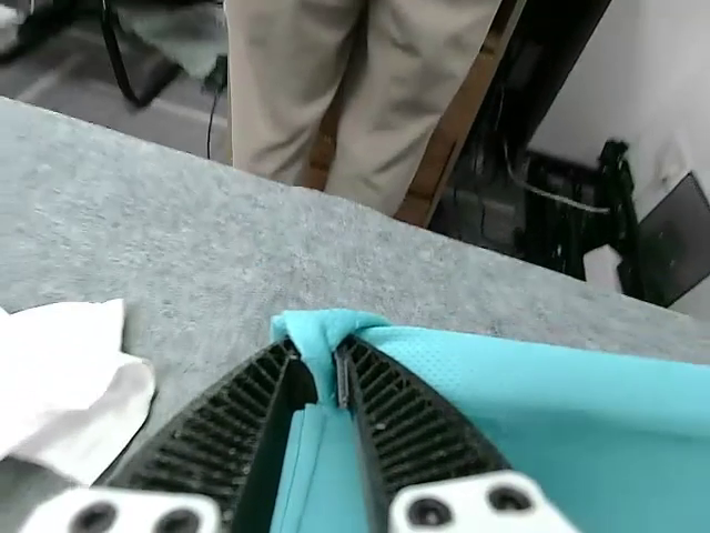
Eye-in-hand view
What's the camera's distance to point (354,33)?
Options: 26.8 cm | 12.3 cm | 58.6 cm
58.6 cm
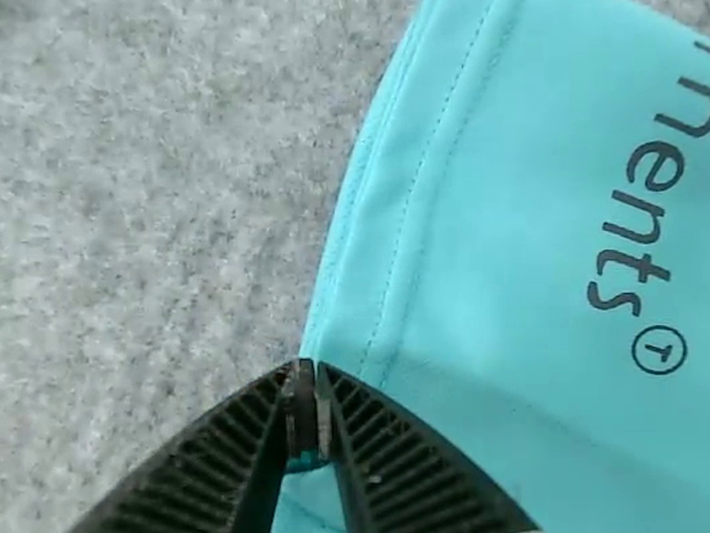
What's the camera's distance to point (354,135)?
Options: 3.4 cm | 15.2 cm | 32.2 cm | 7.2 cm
15.2 cm
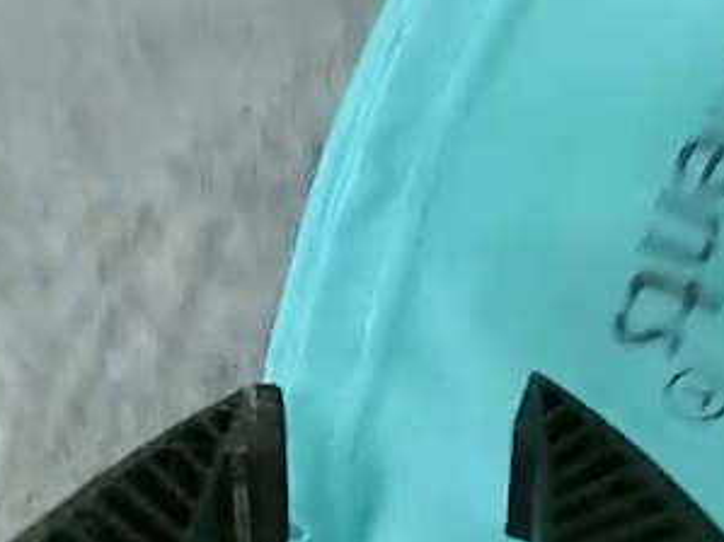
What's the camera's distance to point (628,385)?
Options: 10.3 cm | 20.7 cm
20.7 cm
